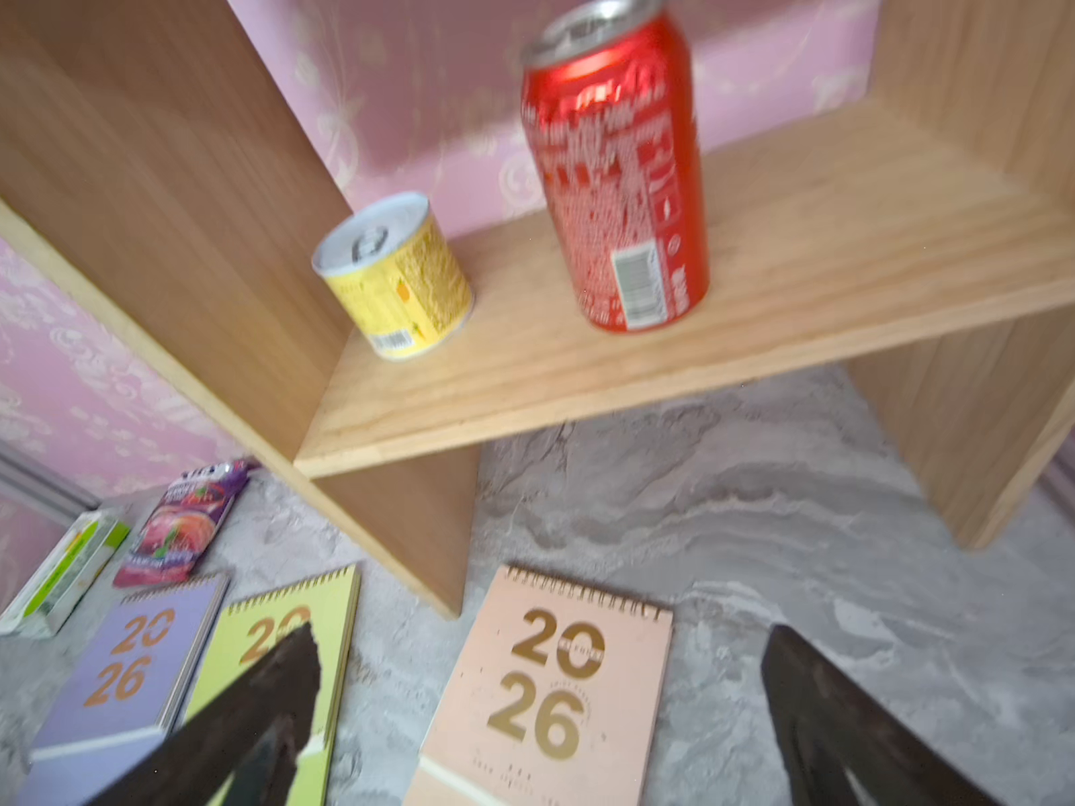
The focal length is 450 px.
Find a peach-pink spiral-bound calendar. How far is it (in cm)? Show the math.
Pixel: (544, 714)
Edge pixels: (448, 683), (650, 737)
Span in the image = √((650 − 448)² + (737 − 683)²) = 209 px
Physical span ≈ 15.0 cm
Distance = focal length × physical span / span in the image = 450 × 15.0 / 209 = 32.3 cm
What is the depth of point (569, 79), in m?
0.15
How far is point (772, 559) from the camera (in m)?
0.34
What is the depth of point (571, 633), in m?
0.34
